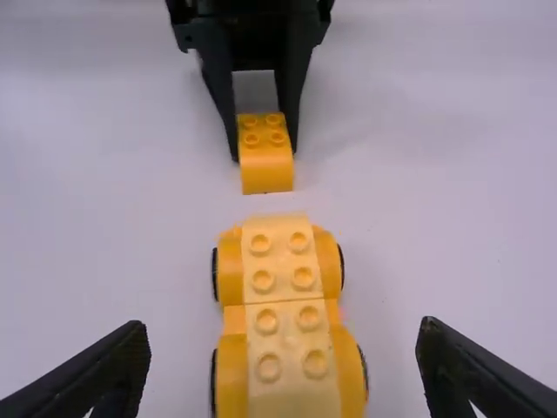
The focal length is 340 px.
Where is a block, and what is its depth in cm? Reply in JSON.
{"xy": [264, 139], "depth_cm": 20.9}
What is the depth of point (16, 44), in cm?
29.1
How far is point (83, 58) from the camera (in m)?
0.284
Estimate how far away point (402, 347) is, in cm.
16.2
